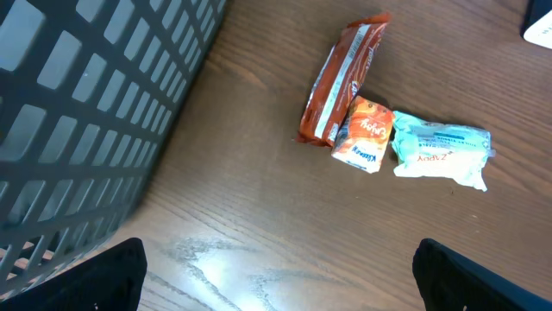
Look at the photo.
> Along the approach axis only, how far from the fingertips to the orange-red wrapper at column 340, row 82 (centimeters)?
Looks like 24.5 cm.
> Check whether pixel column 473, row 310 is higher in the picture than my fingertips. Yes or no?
No.
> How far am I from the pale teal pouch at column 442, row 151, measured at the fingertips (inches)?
About 10.8 in.
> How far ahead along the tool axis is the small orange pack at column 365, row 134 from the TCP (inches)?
About 8.4 in, forward only.
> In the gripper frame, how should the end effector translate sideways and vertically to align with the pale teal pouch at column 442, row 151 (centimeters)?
You'd move 17.7 cm right and 5.6 cm down.
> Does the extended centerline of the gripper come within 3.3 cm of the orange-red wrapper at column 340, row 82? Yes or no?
No.
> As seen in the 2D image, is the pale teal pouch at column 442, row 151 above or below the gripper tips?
The pale teal pouch at column 442, row 151 appears above the gripper tips in the 2D image.
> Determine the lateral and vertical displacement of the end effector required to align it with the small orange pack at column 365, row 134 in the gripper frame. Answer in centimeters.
Go 9.5 cm right and 4.1 cm down.
